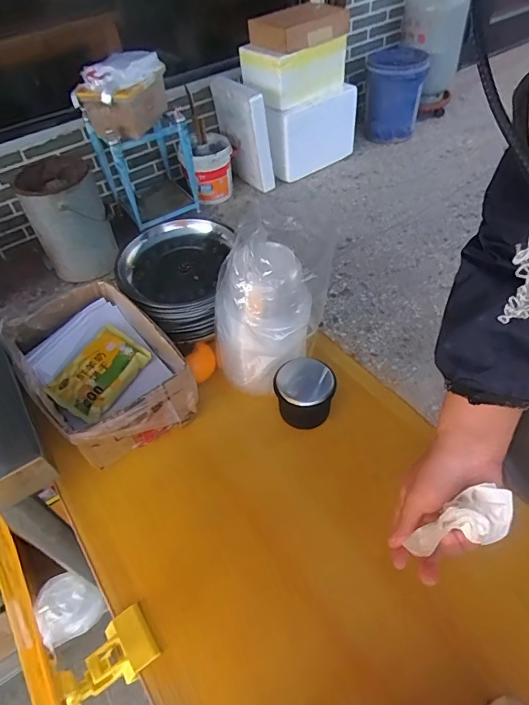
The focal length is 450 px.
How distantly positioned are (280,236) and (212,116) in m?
0.699

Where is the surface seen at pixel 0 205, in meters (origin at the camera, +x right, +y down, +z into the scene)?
(-1.104, -0.617, 1.869)

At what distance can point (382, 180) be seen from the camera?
2.158m

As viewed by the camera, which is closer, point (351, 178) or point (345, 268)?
point (345, 268)

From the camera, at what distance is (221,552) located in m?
0.464

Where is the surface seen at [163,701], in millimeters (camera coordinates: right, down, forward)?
(-88, 304, 390)

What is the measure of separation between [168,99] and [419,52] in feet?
4.173

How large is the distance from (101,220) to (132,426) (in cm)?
150.5

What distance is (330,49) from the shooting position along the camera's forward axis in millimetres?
1935

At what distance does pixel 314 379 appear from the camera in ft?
1.816

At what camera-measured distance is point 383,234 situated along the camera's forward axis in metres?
1.875

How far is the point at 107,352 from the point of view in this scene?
1.901 ft

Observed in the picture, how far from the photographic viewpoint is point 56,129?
1832mm

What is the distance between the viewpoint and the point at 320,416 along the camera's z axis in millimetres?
554

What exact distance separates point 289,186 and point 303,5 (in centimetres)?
76.5

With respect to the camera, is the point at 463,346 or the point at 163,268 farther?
the point at 163,268

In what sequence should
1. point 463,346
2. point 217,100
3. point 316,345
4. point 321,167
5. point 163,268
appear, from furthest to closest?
point 321,167 > point 217,100 > point 163,268 > point 316,345 > point 463,346

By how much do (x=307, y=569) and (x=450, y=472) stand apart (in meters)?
0.183

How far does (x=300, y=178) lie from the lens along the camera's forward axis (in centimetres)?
219.7

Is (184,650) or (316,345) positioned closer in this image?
(184,650)

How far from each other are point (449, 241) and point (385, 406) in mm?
1507

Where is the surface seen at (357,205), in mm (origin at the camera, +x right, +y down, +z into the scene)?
(423, -669, 2037)

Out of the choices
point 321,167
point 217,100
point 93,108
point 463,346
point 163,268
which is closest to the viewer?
point 463,346
